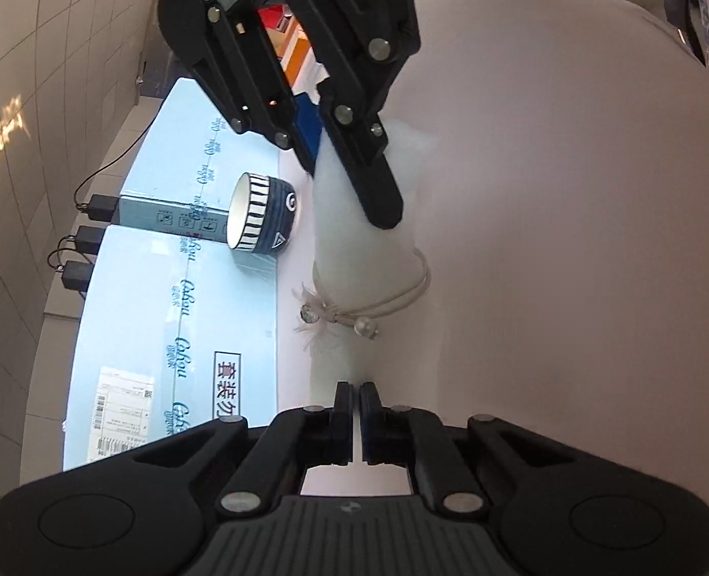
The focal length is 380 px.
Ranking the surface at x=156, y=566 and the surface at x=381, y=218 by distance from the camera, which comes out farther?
The surface at x=381, y=218

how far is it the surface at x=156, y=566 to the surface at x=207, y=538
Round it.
1 cm

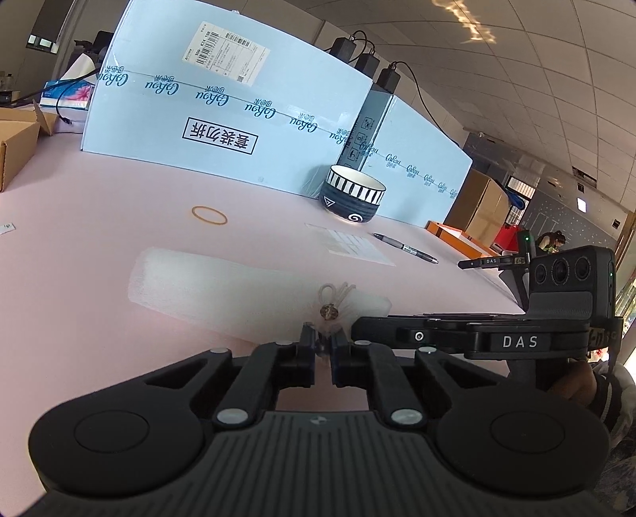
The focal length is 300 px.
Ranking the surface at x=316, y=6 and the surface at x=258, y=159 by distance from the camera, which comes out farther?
The surface at x=316, y=6

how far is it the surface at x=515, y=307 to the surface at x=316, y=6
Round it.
450 cm

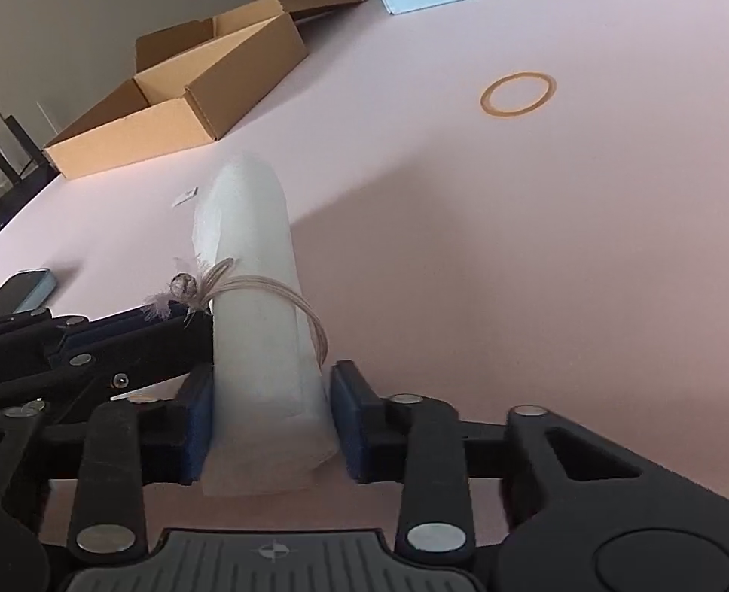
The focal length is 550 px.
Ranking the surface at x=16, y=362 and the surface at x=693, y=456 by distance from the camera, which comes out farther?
The surface at x=16, y=362

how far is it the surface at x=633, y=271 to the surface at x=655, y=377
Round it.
4 cm

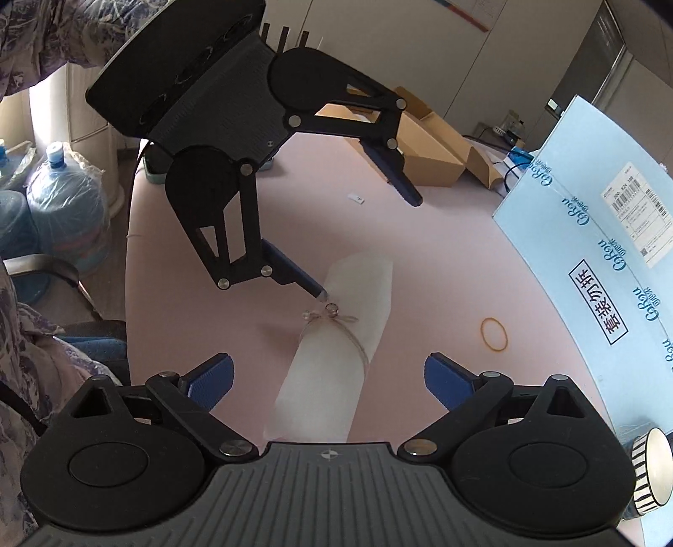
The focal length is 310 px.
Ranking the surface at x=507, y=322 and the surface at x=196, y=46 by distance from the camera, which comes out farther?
The surface at x=507, y=322

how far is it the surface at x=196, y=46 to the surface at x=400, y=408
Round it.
25 cm

